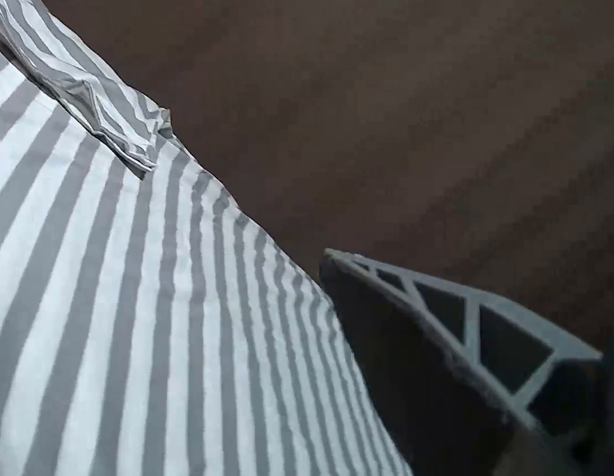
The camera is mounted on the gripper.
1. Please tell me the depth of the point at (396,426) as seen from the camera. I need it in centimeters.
9.9 centimeters
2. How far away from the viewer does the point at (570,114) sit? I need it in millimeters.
1203 millimeters
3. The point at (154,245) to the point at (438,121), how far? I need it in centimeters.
90.3 centimeters
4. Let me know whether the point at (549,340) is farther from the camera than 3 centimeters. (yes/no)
Yes
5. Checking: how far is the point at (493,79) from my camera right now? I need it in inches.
44.1 inches
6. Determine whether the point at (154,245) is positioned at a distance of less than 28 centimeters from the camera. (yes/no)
No
